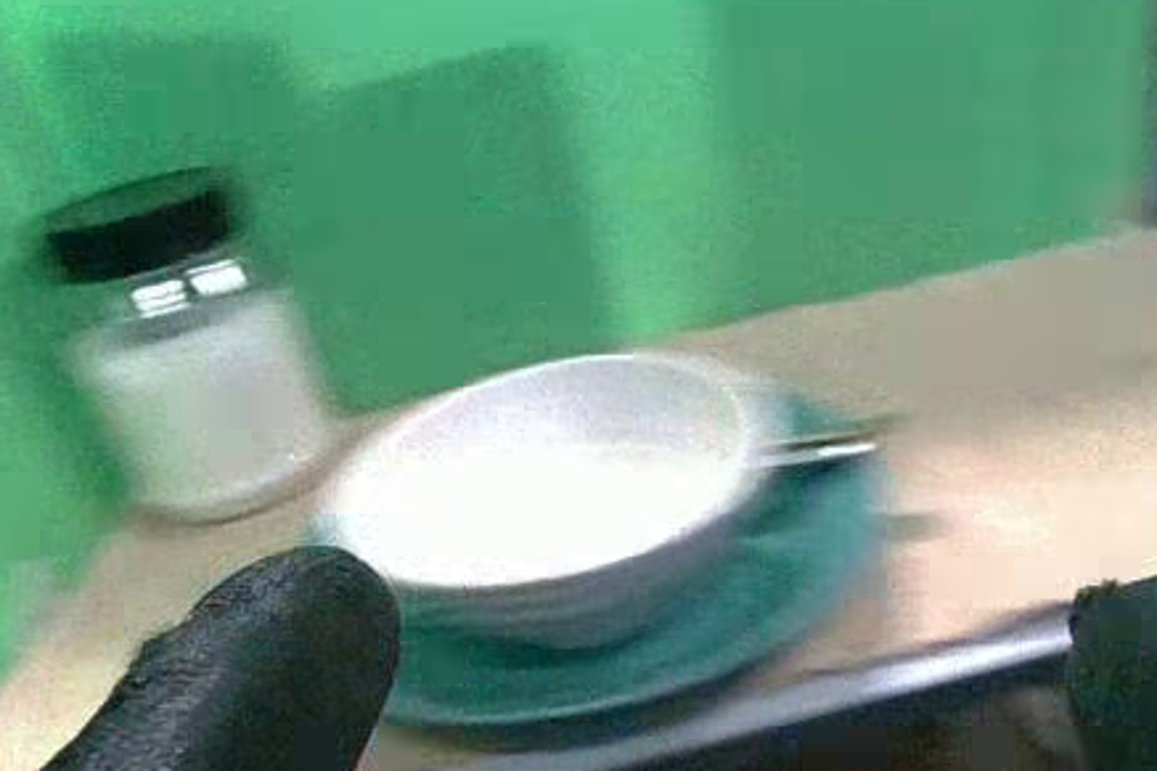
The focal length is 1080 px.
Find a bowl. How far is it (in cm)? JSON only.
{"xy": [546, 502], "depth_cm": 44.2}
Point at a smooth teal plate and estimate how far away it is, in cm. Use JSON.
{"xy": [806, 547], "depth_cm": 39.0}
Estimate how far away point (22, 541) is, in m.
0.486
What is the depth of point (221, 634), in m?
0.079
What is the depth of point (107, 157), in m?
0.560
